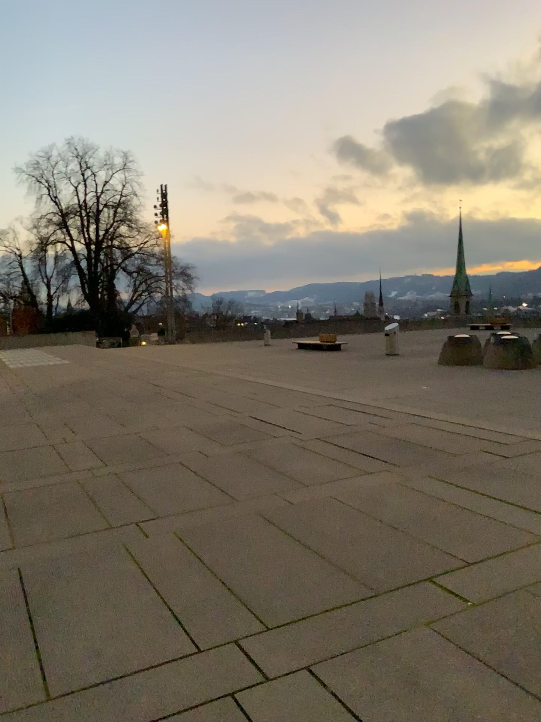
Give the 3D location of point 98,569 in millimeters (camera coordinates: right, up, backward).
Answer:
(-1168, -1482, -4105)

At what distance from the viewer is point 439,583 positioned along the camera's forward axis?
3668mm

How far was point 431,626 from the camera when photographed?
3205 mm

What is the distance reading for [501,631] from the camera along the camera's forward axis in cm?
312

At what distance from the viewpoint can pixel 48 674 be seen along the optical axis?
2922 mm

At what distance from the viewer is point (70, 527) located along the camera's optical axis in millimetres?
4891

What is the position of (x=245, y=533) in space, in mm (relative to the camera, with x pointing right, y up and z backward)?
(-187, -1389, -4633)

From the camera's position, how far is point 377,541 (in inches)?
170

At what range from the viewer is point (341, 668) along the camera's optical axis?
9.43 ft

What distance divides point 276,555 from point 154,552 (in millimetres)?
895

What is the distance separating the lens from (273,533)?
4.61 m

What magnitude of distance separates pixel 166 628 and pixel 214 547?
111cm

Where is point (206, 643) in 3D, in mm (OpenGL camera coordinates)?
(-335, -1524, -3154)

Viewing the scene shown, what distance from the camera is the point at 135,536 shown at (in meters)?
4.69
